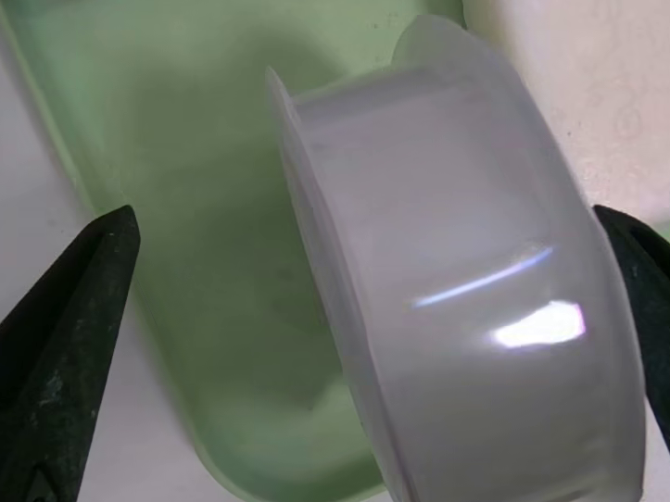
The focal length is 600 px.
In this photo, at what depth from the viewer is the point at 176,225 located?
17.5 centimetres

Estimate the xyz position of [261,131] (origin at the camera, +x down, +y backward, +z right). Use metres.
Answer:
(-0.035, -0.173, -0.021)

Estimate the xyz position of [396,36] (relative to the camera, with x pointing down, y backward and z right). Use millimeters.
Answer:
(-62, -172, 17)

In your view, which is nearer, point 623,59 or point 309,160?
point 309,160

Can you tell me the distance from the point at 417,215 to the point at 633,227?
49 millimetres

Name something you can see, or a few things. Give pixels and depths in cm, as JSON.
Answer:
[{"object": "white round container", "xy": [461, 319], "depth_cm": 8.4}]

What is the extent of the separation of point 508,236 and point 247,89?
10.7 cm

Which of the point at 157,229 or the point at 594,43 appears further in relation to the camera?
the point at 157,229

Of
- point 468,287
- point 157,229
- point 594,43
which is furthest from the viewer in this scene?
point 157,229

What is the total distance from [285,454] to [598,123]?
132 millimetres

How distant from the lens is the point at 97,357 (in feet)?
0.316

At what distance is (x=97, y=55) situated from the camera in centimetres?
16.5

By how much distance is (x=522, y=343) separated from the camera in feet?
0.283

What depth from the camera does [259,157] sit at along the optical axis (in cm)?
17.4

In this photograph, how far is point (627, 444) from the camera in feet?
0.306

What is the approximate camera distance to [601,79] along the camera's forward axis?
0.497 ft

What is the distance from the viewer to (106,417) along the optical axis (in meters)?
0.183

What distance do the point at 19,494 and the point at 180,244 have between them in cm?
11.2
